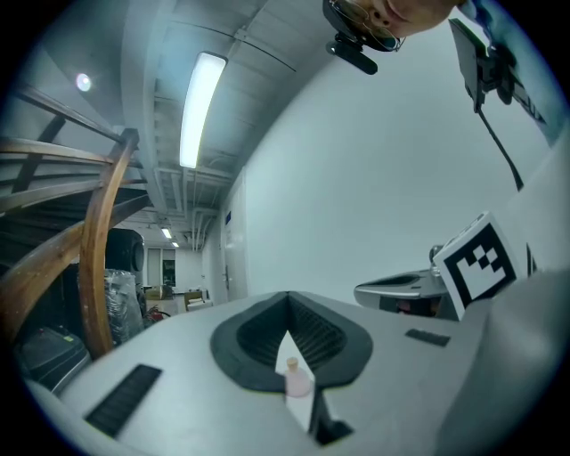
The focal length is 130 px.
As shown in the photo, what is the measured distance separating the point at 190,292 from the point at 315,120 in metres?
4.432

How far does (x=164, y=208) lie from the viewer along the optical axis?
6.518 feet

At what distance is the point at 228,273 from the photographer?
154.8 cm

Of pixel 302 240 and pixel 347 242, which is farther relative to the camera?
pixel 302 240

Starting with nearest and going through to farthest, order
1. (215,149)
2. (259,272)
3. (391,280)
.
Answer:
(391,280)
(259,272)
(215,149)

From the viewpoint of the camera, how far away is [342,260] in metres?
0.418

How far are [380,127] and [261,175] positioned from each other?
79.5 centimetres

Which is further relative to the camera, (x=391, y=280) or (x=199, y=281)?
(x=199, y=281)

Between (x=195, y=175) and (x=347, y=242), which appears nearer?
(x=347, y=242)

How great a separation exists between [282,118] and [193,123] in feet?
2.278

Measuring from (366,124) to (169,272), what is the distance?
4.985m

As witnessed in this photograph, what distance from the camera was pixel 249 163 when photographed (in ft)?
3.821

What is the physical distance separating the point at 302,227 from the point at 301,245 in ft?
0.252

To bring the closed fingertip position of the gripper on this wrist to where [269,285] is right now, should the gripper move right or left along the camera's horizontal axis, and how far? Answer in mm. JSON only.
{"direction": "left", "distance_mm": 110}

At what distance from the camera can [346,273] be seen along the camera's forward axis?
403mm

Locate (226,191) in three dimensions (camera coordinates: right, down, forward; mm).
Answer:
(-851, -531, 1789)

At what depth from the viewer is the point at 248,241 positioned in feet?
3.389

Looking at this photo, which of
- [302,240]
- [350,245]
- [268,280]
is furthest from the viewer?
[268,280]

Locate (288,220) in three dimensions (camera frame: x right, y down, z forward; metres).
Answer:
(0.007, -0.043, 0.659)

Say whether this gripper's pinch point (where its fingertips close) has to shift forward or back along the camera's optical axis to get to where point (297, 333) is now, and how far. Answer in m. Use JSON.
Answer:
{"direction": "back", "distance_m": 0.023}

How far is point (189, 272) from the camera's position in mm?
3336

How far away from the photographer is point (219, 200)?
2.186m

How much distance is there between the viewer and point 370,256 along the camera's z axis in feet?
1.134

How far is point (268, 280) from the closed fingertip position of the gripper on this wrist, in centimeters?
71.5

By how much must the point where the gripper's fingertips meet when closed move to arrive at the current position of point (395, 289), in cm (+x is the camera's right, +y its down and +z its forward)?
(11.4, 1.4, 0.9)

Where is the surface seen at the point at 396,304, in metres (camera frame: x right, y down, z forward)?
(0.115, 0.079, 0.108)

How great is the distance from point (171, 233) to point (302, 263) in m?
3.869
